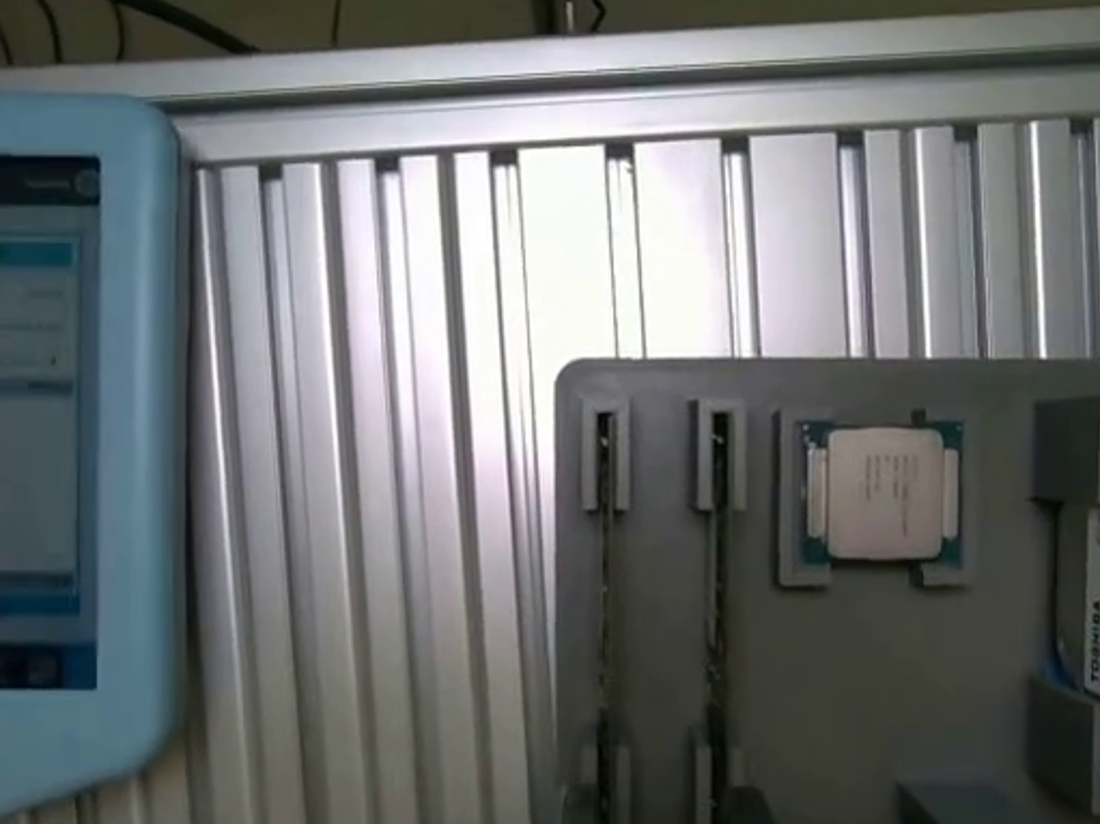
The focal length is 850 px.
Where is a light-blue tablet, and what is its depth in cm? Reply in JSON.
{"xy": [44, 199], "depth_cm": 25.8}
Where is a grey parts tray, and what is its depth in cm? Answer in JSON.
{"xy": [870, 672], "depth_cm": 28.6}
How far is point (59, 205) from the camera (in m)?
0.26
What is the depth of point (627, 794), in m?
0.27
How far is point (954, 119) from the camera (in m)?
0.29
